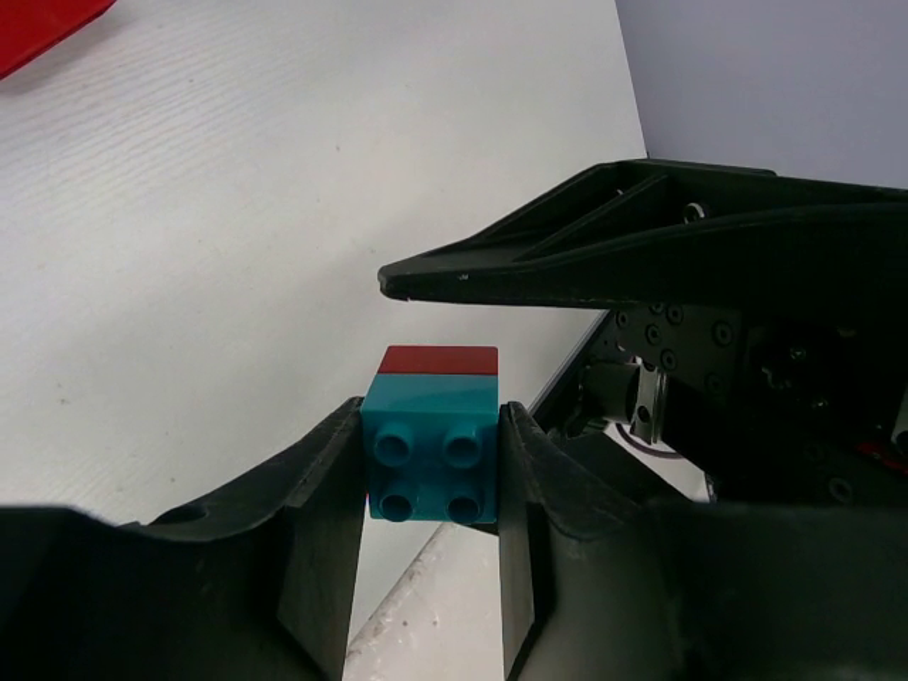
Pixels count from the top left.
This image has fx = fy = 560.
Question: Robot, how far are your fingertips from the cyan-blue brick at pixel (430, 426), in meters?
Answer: roughly 0.024 meters

